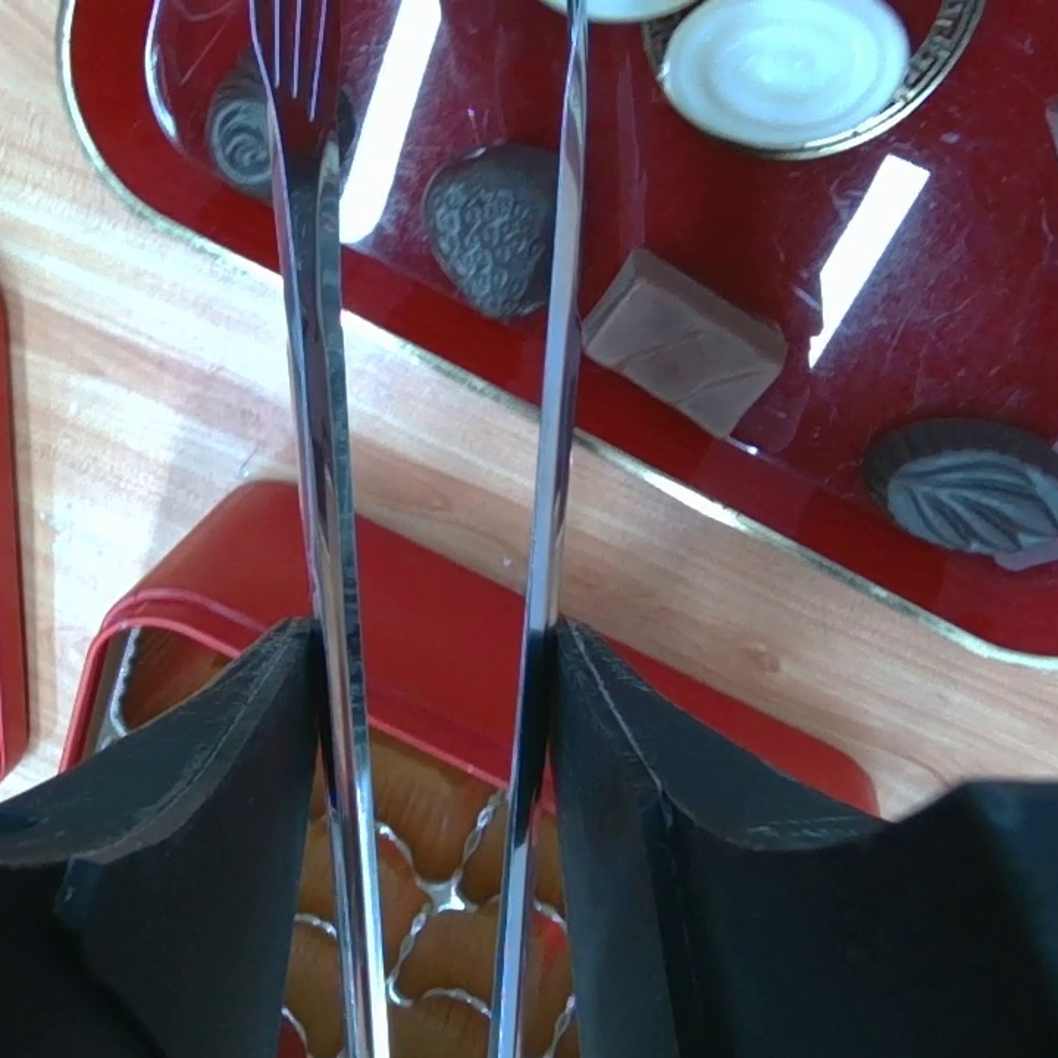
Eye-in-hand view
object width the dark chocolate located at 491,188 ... 23 mm
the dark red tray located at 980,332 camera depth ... 175 mm
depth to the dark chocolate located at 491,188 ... 172 mm
